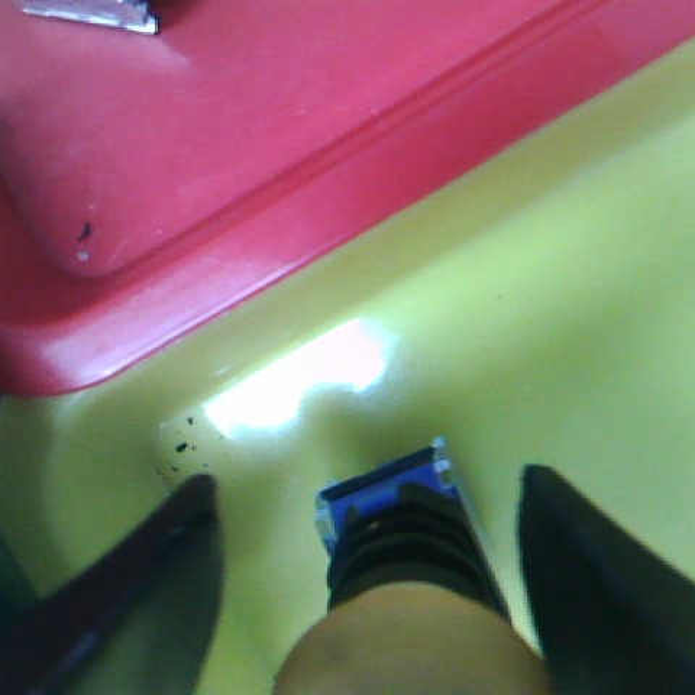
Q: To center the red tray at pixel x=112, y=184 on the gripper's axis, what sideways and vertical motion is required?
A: Go 6.4 centimetres left and 4.3 centimetres up.
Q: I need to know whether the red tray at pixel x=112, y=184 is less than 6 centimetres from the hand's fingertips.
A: nope
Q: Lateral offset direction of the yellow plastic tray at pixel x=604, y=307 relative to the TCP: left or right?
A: I'm going with right.
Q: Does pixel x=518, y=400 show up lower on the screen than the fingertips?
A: Nope.
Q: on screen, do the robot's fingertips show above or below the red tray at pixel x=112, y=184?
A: In the camera image, the robot's fingertips are below the red tray at pixel x=112, y=184.
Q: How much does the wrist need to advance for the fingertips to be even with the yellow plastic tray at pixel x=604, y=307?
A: 5.9 centimetres more.
